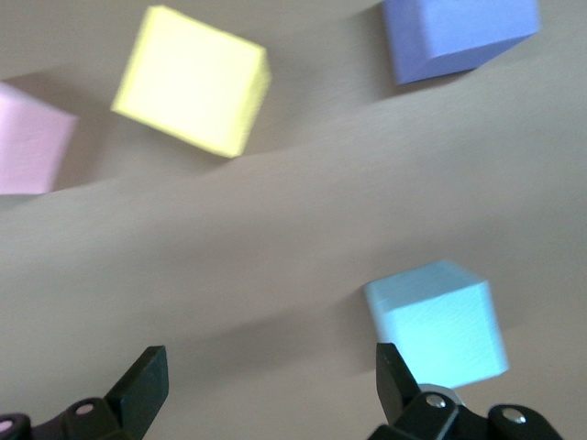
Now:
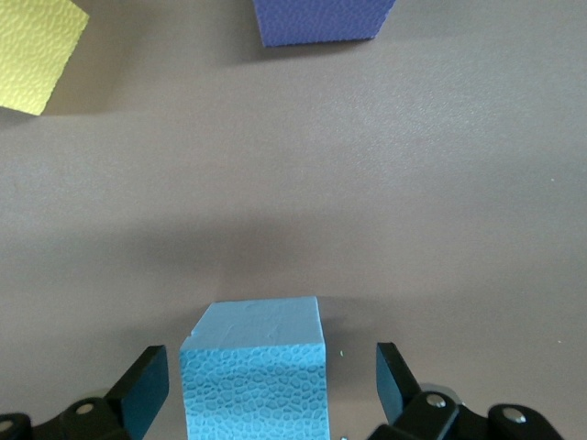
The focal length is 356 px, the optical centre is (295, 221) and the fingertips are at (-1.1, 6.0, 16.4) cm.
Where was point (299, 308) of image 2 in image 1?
[437, 269]
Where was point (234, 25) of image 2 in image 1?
[374, 74]
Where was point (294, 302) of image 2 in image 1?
[430, 267]
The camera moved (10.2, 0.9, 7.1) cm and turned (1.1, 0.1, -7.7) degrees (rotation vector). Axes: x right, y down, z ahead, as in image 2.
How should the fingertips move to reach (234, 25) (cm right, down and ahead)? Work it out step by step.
Same point in image 1: (374, 74)
Lens distortion: small
Corrected for the turn = (374, 74) rotated by (-1.1, -0.1, 7.7) degrees = (391, 94)
Shift in x = 391 - 234 = 157 px
Pixels from centre = 391 - 295 = 96 px
Depth = (focal length * move right - pixels from centre * move ahead) / shift = (356 * 10.2 - 96 * 7.1) / 157 = (3631.2 - 681.6) / 157 = 2949.6 / 157 = 18.8 cm
Right of the camera: about -3.3 cm
Down from the camera: about -10.5 cm
From the fingertips = (right, down, depth) - fingertips = (-3.3, -10.5, 18.8) - (-1.1, 6.0, 16.4) = (-2.2, -16.5, 2.4) cm
Would closing now pinch that exact spot? no
